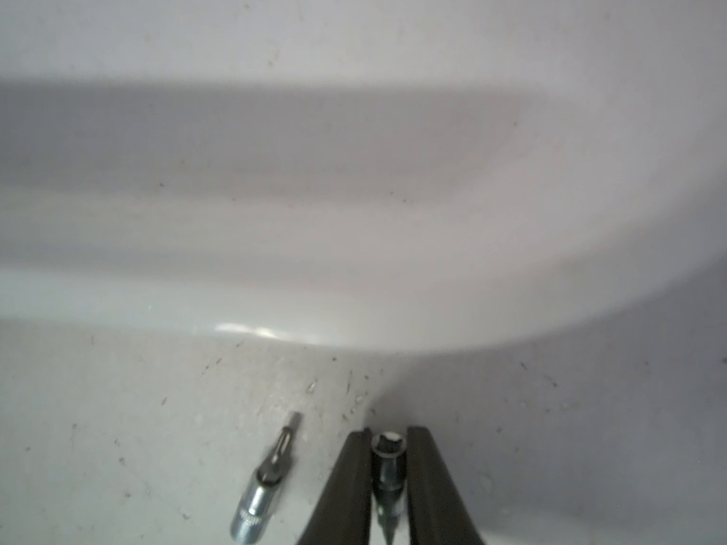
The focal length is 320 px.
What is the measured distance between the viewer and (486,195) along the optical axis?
0.276ft

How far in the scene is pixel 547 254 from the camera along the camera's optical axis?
0.085 meters

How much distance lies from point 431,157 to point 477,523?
4.06 inches

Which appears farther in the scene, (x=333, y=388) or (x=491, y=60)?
(x=333, y=388)

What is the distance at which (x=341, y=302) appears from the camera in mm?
98

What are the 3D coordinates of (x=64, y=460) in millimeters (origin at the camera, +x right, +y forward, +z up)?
(-106, 124, -62)

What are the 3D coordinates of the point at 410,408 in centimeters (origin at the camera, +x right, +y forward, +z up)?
(1.5, 9.8, -3.9)

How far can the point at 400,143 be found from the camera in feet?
0.284

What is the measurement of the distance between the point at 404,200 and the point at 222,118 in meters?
0.058

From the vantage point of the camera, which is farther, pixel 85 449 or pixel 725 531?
pixel 85 449

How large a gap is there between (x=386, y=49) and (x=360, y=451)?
10.0 cm

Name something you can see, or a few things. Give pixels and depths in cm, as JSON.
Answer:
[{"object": "box wall", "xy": [380, 233], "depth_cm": 9.3}]

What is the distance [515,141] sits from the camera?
0.080 m

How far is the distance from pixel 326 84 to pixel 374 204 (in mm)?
34

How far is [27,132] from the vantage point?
109 millimetres

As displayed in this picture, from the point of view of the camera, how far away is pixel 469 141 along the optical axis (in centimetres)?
8.3

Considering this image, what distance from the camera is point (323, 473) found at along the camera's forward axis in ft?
0.347
